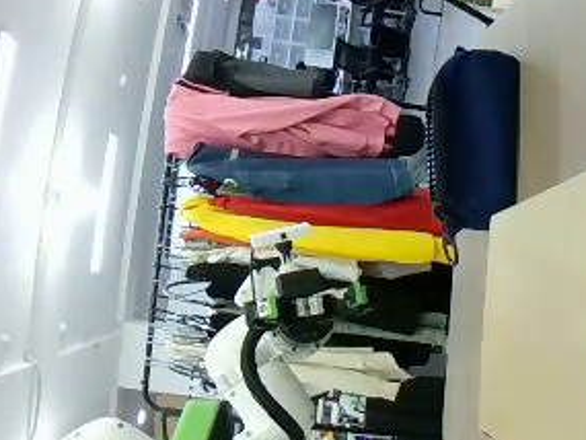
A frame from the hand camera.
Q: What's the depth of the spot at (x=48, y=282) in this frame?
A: 457.7 cm.
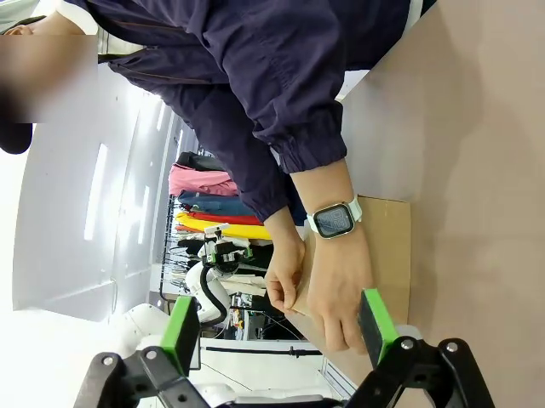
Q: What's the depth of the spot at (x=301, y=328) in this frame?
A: 83.7 cm.
